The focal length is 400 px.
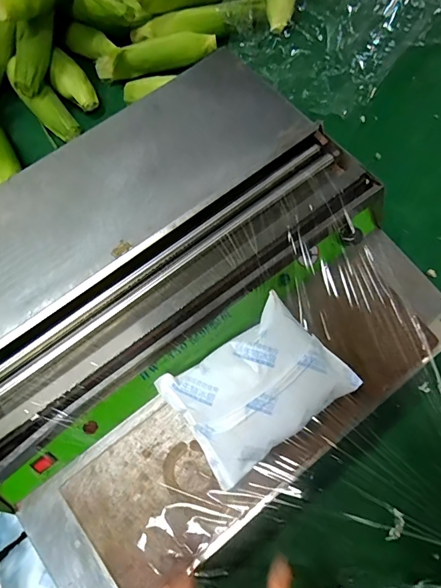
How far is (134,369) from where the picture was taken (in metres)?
0.369

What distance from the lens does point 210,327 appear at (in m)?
0.424

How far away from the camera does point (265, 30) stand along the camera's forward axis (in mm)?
732

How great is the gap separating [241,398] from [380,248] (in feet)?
0.811

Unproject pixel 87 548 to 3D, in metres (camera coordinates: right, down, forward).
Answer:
(-0.123, 0.236, 0.373)

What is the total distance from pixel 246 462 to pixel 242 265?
0.182 m

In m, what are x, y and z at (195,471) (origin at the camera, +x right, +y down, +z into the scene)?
(-0.024, 0.169, 0.382)

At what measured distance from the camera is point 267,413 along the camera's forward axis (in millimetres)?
353

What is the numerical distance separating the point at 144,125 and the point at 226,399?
0.330 meters

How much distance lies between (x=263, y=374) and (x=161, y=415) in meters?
0.118

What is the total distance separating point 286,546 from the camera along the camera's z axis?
0.379m

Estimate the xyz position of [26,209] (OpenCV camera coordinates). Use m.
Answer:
(-0.207, -0.090, 0.431)

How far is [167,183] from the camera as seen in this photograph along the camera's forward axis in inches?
17.27

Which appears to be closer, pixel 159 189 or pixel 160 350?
pixel 160 350

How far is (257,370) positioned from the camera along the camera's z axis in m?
0.350

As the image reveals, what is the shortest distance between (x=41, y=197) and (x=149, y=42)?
0.430 m

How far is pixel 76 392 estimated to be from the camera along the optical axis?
13.90 inches

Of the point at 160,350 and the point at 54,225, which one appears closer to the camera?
the point at 160,350

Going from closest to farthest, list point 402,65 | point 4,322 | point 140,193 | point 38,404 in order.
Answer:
point 38,404, point 4,322, point 140,193, point 402,65

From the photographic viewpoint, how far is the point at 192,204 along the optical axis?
16.82 inches

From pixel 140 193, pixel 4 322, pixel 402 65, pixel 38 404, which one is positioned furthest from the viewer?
pixel 402 65

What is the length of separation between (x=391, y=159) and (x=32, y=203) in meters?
0.540

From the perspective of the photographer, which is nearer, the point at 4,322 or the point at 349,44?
the point at 4,322
